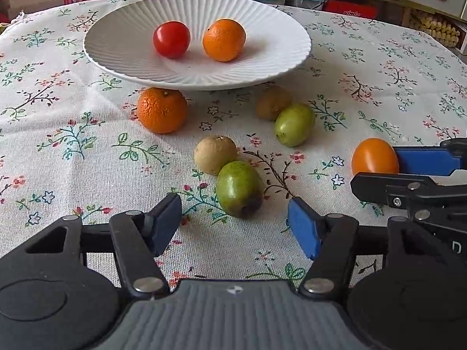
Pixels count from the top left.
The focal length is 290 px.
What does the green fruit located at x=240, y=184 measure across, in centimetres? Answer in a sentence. In reality, the green fruit located at x=240, y=184 is 2.6 centimetres wide.
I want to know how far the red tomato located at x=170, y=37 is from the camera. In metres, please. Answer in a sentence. The red tomato located at x=170, y=37 has a depth from the camera of 0.259 metres.
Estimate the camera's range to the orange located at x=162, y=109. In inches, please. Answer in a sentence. The orange located at x=162, y=109 is at a depth of 7.6 inches.
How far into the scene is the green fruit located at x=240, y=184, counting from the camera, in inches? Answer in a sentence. The green fruit located at x=240, y=184 appears at a camera distance of 6.1 inches.
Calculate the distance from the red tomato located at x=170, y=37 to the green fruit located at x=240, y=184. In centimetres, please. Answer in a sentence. distance from the red tomato located at x=170, y=37 to the green fruit located at x=240, y=184 is roughly 17.0 centimetres
